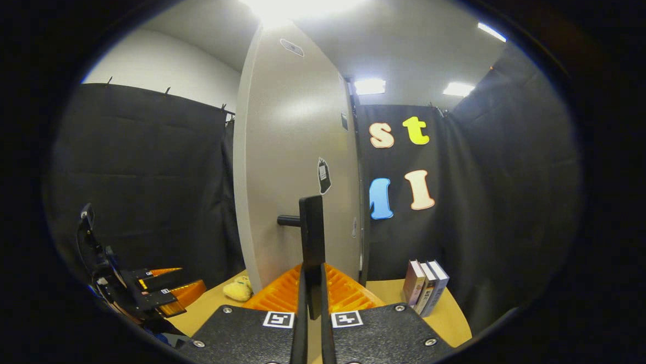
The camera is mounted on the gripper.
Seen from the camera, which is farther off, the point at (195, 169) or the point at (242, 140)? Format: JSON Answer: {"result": "point at (195, 169)"}
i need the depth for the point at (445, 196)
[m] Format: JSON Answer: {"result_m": 0.962}
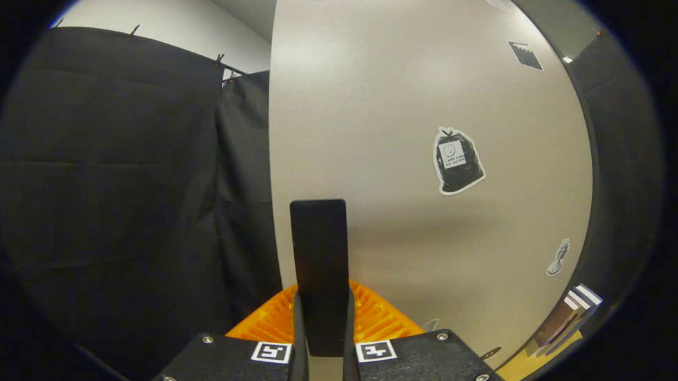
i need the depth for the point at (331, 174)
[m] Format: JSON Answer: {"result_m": 0.172}
